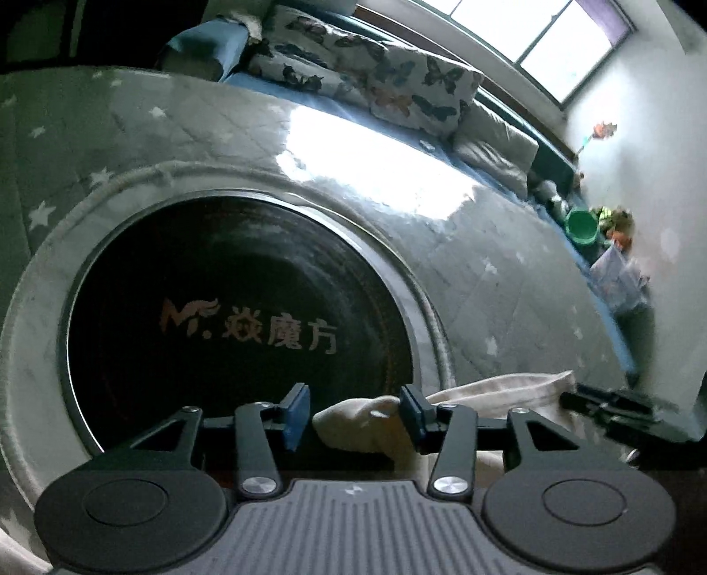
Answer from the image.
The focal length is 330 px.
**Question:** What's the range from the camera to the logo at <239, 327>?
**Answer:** 19.1 cm

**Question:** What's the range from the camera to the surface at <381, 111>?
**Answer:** 136.8 cm

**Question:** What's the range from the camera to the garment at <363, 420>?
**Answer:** 16.1 cm

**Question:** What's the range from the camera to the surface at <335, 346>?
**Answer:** 21.7 cm

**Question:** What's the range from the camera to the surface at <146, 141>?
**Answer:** 22.6 cm

